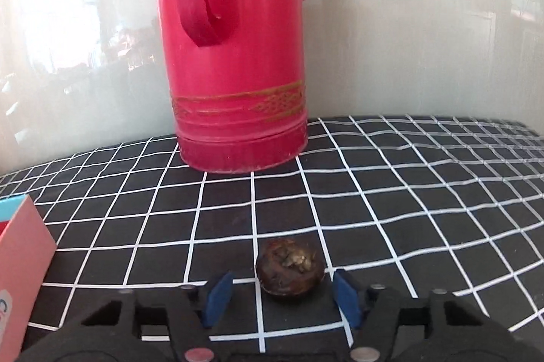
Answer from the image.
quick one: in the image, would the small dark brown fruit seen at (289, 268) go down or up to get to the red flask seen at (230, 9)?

Up.

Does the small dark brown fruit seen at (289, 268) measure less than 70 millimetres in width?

Yes.

